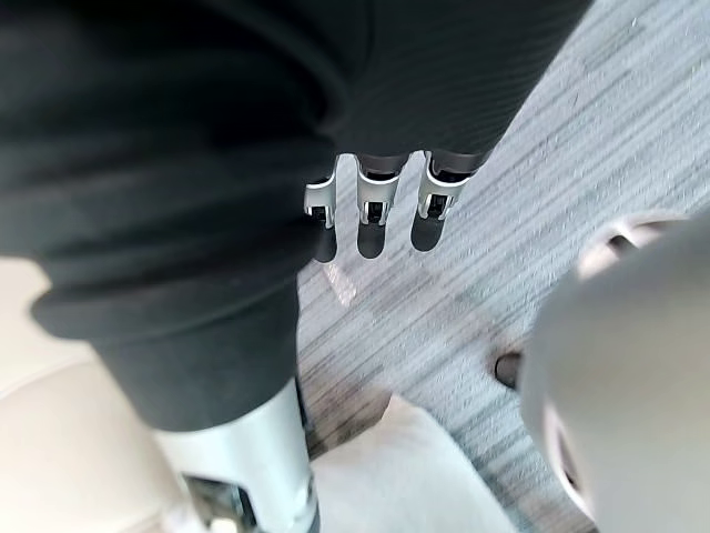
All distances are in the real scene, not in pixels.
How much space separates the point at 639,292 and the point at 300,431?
0.114 meters

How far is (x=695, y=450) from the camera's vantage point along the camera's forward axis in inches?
3.45

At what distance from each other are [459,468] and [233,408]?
49.6 centimetres

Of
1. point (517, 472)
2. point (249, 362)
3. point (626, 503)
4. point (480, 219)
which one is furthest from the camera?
point (480, 219)

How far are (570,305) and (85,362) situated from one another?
46.8 cm

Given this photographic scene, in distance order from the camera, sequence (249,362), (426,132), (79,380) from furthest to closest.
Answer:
(79,380) → (426,132) → (249,362)

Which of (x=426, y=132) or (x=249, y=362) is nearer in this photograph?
(x=249, y=362)

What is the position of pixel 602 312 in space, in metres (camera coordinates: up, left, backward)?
(-0.011, -0.090, -0.118)

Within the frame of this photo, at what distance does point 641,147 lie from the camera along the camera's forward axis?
536 mm

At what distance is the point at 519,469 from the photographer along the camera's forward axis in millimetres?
500

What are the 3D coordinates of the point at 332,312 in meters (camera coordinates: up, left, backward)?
(-0.062, 0.027, -0.656)

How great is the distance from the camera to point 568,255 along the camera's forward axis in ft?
1.774

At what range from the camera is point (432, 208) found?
0.159m

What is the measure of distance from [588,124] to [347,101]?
69.2 centimetres

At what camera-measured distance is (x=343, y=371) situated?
621 mm

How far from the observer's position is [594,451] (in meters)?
0.119

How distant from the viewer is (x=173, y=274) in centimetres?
5.0

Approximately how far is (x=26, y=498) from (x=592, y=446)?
45.1 centimetres

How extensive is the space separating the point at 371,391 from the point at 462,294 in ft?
0.761

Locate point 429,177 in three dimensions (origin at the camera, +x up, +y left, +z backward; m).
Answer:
(0.043, -0.035, -0.141)

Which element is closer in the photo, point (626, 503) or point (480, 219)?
point (626, 503)

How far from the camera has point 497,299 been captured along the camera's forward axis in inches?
22.03

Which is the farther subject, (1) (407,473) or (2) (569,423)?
(1) (407,473)
